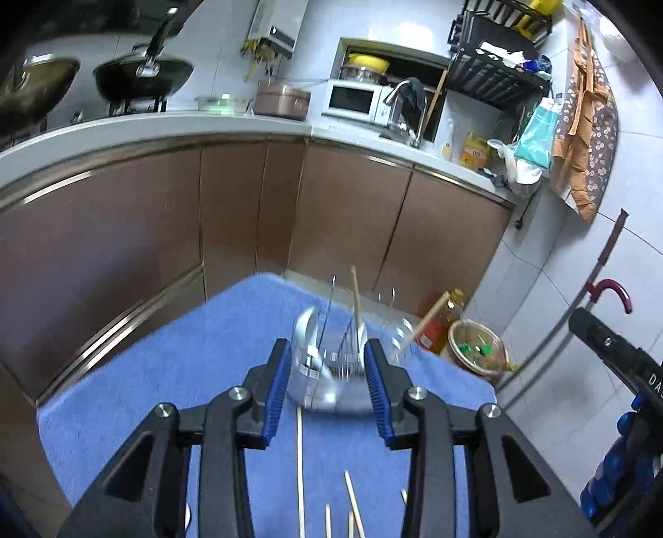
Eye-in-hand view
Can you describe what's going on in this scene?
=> This is a kitchen with white tiled walls, brown cupboards and a pale counter holding pans, pots and a microwave. In front, a dark two-jawed gripper with blue pads faces a blue cloth with a utensil holder and some thin wooden sticks on it. On the right, a second dark device with blue fingertips is partly in view, and fabric hangs on the wall above.
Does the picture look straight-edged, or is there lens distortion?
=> Strong wide-angle, fisheye-like distortion
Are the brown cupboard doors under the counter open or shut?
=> The brown cupboard doors are shut.
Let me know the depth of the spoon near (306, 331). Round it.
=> 27 cm.
